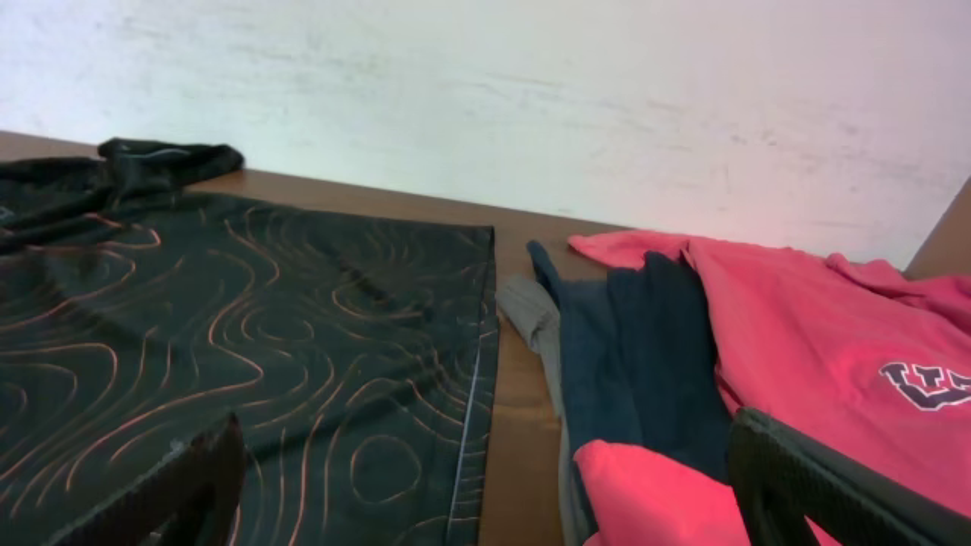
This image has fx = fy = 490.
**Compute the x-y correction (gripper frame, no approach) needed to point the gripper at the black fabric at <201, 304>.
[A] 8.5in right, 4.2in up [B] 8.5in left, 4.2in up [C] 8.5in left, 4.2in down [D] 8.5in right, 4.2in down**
C

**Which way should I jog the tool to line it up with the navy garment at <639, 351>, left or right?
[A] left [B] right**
B

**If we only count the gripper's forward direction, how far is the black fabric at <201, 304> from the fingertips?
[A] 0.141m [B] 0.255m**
B

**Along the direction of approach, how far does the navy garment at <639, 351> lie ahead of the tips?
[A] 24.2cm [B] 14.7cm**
A

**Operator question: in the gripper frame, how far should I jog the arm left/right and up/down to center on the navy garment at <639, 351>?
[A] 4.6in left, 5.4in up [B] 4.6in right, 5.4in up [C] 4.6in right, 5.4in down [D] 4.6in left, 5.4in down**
C

